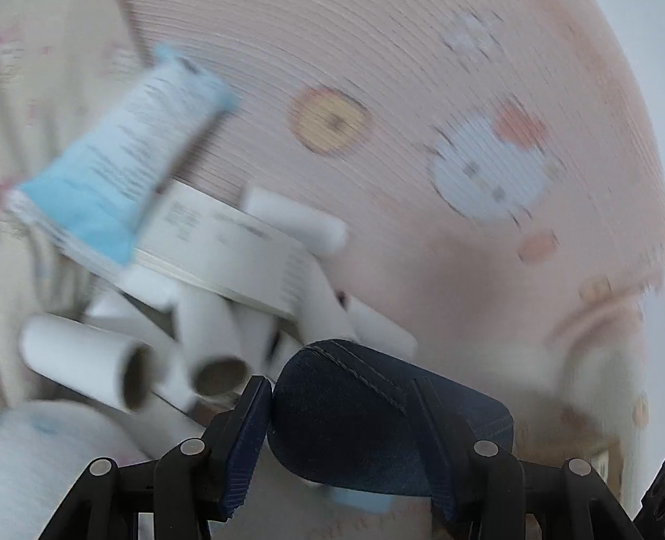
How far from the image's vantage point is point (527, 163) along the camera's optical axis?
12.85 inches

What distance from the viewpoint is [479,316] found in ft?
1.598

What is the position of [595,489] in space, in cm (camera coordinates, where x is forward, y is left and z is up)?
(4.5, -6.2, -5.0)

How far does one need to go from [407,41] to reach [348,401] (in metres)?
0.271

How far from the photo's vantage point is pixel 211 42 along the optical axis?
0.210 m

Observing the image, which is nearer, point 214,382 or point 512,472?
point 512,472

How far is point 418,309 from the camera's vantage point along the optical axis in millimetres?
435

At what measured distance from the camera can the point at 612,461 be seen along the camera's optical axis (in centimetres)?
33.3

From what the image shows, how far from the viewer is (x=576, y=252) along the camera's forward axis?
17.23 inches

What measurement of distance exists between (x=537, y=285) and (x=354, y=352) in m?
0.493

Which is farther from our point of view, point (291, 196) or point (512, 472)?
point (291, 196)

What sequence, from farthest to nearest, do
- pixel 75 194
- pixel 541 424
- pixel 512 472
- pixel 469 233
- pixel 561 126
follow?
pixel 541 424 → pixel 469 233 → pixel 561 126 → pixel 75 194 → pixel 512 472

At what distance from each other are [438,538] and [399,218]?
0.395 metres

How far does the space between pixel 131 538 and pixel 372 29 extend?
1.050 ft

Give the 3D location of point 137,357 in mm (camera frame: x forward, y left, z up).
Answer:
(181, 126, -53)

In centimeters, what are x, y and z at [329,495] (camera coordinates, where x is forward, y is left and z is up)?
(25.6, 0.5, -20.9)

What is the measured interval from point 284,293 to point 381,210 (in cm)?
14.9

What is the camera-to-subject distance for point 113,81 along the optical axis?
183 mm

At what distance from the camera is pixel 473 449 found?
0.068 metres

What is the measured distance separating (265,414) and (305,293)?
196mm

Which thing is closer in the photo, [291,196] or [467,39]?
[467,39]

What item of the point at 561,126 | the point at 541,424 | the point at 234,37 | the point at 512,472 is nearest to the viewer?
the point at 512,472

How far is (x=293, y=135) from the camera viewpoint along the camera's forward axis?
28.4cm
